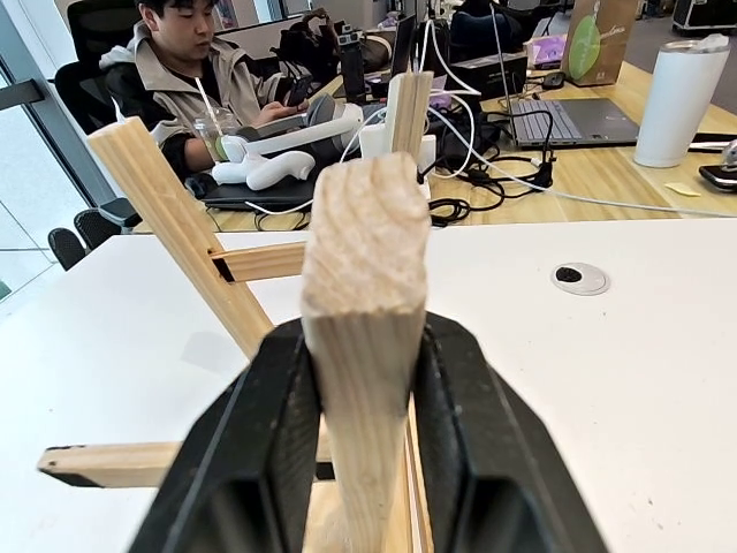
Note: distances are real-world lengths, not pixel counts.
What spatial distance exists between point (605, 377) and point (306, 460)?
1.025 feet

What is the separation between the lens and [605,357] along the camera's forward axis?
0.311 meters

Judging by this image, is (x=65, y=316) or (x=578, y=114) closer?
(x=65, y=316)

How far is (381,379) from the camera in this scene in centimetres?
7.6

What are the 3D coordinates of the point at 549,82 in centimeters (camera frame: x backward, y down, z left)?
(-108.1, -66.2, -56.1)

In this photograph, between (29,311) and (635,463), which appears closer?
(635,463)

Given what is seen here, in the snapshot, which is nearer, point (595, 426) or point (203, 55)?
point (595, 426)

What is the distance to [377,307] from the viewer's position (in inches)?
2.57

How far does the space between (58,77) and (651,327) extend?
1.525 m

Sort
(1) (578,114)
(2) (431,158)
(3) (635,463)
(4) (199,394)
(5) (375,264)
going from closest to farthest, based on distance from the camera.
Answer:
1. (5) (375,264)
2. (3) (635,463)
3. (4) (199,394)
4. (2) (431,158)
5. (1) (578,114)

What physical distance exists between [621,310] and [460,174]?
1.304 ft

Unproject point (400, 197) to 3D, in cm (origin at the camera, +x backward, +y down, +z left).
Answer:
(-8.1, -2.3, -0.8)

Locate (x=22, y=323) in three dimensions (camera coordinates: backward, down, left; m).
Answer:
(-0.477, 0.036, 0.474)

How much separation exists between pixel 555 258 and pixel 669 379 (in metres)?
0.180

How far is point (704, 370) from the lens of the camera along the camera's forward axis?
0.943 feet

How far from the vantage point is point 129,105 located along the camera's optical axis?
0.955 m

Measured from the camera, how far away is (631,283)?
14.74 inches

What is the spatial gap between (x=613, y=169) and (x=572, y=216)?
176 millimetres

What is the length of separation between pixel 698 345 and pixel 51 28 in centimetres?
192.4

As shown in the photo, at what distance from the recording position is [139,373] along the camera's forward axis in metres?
0.374

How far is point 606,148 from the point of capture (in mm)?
659

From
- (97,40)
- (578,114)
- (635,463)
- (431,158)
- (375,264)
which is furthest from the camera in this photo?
(97,40)

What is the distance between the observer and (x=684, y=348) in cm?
30.6
